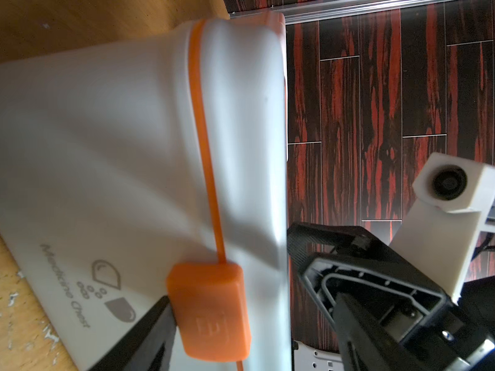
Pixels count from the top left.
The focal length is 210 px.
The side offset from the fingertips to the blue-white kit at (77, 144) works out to 7.2 cm left.
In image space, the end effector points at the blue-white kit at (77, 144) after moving up.
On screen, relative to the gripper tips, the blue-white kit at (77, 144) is higher.
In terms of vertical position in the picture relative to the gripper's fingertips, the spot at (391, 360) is further down.
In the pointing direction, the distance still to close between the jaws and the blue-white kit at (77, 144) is 2.1 cm.
